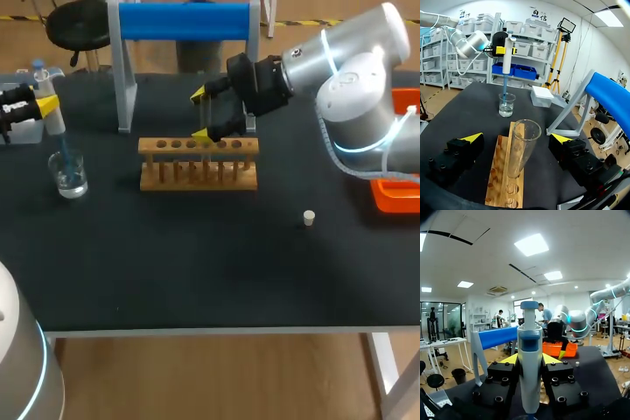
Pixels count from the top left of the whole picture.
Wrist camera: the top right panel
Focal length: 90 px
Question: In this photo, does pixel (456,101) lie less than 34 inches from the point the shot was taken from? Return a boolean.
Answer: true

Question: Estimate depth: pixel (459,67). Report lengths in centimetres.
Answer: 163.0 centimetres

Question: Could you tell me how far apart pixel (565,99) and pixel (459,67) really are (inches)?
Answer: 114.7 inches

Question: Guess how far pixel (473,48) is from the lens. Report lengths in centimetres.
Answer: 35.3 centimetres

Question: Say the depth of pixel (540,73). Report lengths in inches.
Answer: 86.4 inches

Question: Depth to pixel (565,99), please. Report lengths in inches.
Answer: 98.4 inches

